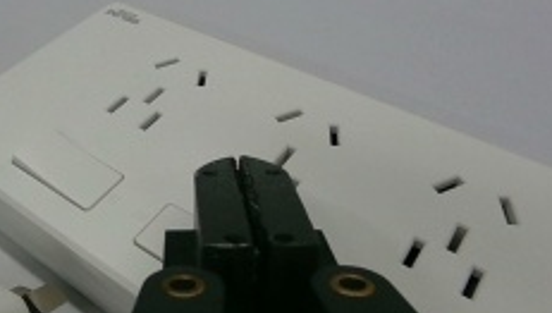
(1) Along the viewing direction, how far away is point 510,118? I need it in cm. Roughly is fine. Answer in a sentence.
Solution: Looking through the camera, point 510,118 is about 19 centimeters away.
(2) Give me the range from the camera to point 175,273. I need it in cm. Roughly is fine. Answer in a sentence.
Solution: Looking through the camera, point 175,273 is about 7 centimeters away.
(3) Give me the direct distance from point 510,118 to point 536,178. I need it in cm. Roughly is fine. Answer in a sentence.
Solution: A string stretched from point 510,118 to point 536,178 would measure 6 centimeters.
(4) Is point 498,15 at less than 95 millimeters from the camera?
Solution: no
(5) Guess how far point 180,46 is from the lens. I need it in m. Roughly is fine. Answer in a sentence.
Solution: Point 180,46 has a depth from the camera of 0.16 meters.
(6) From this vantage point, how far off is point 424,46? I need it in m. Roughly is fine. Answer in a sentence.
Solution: The camera is separated from point 424,46 by 0.21 meters.
